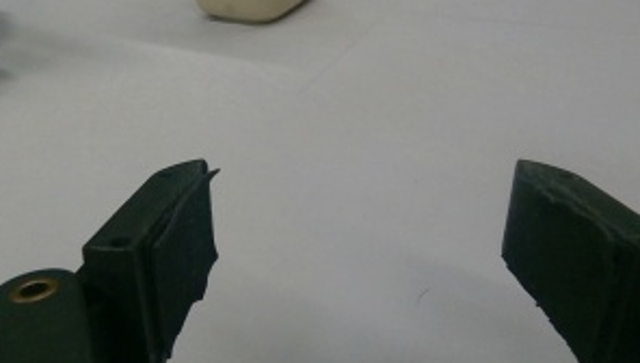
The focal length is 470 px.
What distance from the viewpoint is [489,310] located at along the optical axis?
14.9cm

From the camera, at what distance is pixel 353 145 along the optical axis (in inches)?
8.78

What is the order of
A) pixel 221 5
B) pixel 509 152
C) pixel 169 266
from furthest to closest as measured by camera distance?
1. pixel 221 5
2. pixel 509 152
3. pixel 169 266

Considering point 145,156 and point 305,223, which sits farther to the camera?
point 145,156

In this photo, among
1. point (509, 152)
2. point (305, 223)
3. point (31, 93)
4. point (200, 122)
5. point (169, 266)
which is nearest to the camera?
point (169, 266)

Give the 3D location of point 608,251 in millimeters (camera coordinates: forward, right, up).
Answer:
(70, 43, -11)

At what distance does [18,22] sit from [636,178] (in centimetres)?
47.4

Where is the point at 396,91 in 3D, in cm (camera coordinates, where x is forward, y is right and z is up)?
(25.7, 4.2, 4.9)

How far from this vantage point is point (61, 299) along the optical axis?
64 millimetres

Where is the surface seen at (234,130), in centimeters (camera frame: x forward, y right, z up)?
(24.3, -4.4, 2.6)

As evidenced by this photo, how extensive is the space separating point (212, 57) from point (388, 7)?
13.9cm

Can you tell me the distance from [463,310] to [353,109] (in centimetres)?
12.9

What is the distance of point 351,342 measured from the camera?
0.145 meters

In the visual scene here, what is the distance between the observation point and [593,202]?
0.259 feet

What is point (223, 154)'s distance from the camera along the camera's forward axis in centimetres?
22.7

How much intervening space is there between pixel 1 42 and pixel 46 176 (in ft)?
0.735

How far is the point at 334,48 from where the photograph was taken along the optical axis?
30.8cm

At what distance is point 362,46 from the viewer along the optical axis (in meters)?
0.306

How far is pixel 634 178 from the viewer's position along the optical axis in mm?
188

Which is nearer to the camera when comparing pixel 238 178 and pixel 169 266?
pixel 169 266

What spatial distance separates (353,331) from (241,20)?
0.279m

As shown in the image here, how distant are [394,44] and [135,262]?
26.9cm
